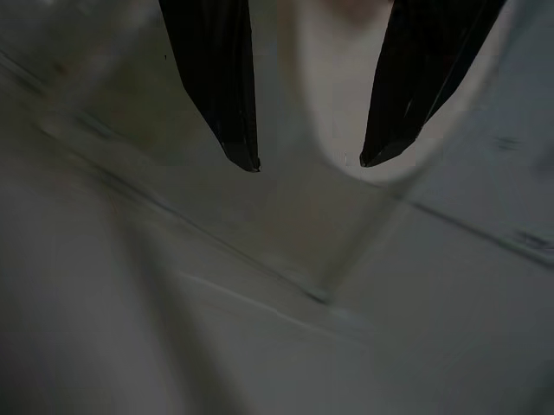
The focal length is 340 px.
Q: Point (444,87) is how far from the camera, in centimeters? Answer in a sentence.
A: From the lens, point (444,87) is about 7.2 centimeters away.
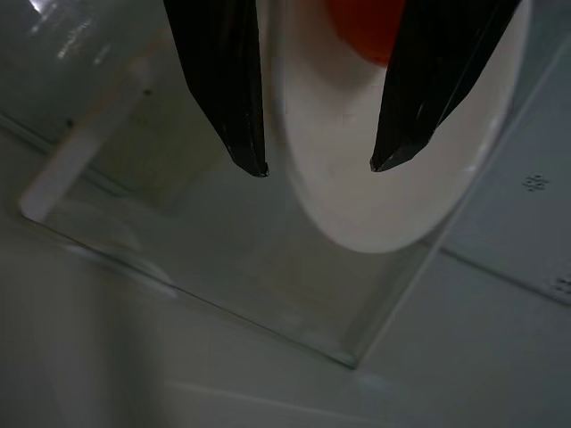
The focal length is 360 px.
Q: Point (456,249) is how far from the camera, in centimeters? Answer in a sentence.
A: From the lens, point (456,249) is about 29.2 centimeters away.
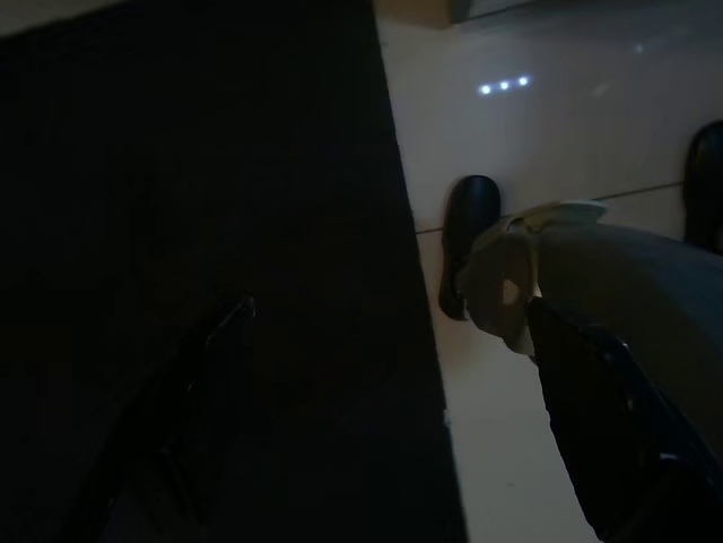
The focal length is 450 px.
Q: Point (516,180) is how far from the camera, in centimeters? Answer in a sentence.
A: From the lens, point (516,180) is about 59.1 centimeters away.
